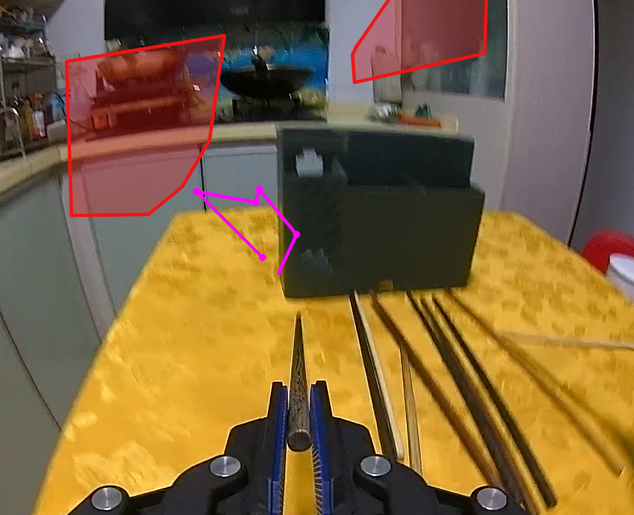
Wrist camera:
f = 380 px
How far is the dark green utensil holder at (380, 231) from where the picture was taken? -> 14.0 inches
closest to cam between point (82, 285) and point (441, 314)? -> point (441, 314)
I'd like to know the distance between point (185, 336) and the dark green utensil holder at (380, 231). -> 8.1 inches
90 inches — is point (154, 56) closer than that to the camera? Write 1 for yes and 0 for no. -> 1
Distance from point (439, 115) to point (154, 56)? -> 37.0 inches
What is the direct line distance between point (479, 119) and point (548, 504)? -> 39.5 inches
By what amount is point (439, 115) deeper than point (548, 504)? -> 39.2 inches
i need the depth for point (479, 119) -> 37.2 inches
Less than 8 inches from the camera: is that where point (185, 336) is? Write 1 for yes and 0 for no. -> 0
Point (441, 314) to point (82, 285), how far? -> 44.7 inches
